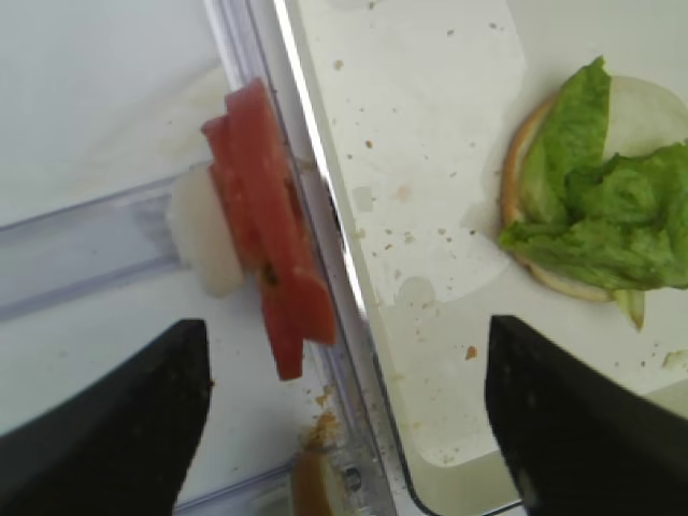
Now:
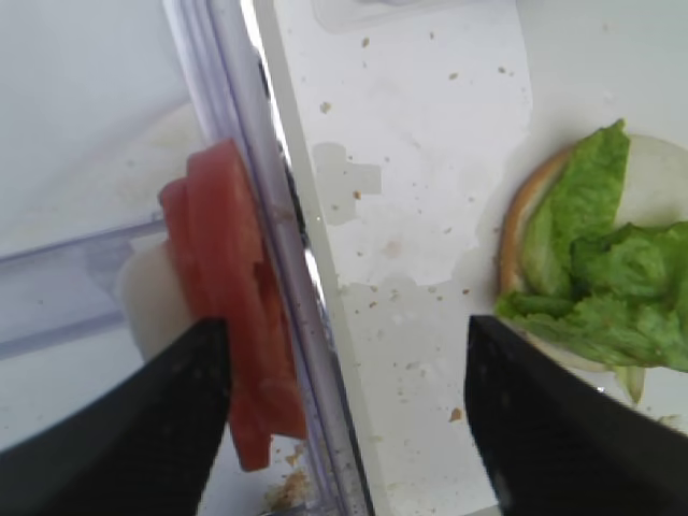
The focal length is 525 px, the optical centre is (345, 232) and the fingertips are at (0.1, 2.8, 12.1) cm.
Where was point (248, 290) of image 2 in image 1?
[281, 195]
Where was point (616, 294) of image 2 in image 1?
[610, 221]
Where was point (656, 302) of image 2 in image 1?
[647, 226]
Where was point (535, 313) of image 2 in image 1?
[535, 236]
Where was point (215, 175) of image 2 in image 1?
[251, 104]
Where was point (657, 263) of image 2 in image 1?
[646, 192]
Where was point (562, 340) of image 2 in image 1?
[562, 263]
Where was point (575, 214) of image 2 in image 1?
[567, 148]
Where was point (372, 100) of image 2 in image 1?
[379, 57]
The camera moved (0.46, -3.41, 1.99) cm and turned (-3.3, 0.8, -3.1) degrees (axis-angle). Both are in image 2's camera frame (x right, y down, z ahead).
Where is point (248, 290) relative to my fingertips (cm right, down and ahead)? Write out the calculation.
Same point in image 1: (281, 195)
Lens distortion: small
With the camera's turn undone = (281, 195) rotated by (3.3, -0.8, 3.1) degrees = (276, 161)
Shift in y = 161 - 290 = -129 px
Pixels from centre = 161 - 232 = -71 px
Depth = (focal length * move down - pixels from centre * move ahead) / shift = (525 * (-3.41) - (-71) * 1.99) / (-129) = (-1790.25 - (-141.29)) / (-129) = -1648.96 / (-129) = 12.8 cm
Right of the camera = (x - centre x) * depth / focal length = (248 - 345) * 12.8 / 525 = -2.4 cm
Down from the camera = (y - centre y) * depth / focal length = (290 - 232) * 12.8 / 525 = 1.4 cm
From the fingertips = (right, down, depth) - fingertips = (-2.4, 1.4, 12.8) - (0.1, 2.8, 12.1) = (-2.5, -1.4, 0.7) cm
Between the fingers? maybe
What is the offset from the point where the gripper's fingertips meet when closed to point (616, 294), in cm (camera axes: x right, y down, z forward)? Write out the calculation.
Same point in image 1: (610, 221)
Lens distortion: small
With the camera's turn undone = (610, 221) rotated by (3.3, -0.8, 3.1) degrees = (602, 205)
Shift in y = 205 - 294 = -89 px
Pixels from centre = 205 - 232 = -27 px
Depth = (focal length * move down - pixels from centre * move ahead) / shift = (525 * (-3.41) - (-27) * 1.99) / (-89) = (-1790.25 - (-53.73)) / (-89) = -1736.52 / (-89) = 19.5 cm
Right of the camera = (x - centre x) * depth / focal length = (616 - 345) * 19.5 / 525 = 10.1 cm
Down from the camera = (y - centre y) * depth / focal length = (294 - 232) * 19.5 / 525 = 2.3 cm
From the fingertips = (right, down, depth) - fingertips = (10.1, 2.3, 19.5) - (0.1, 2.8, 12.1) = (10.0, -0.5, 7.4) cm
Between the fingers? no
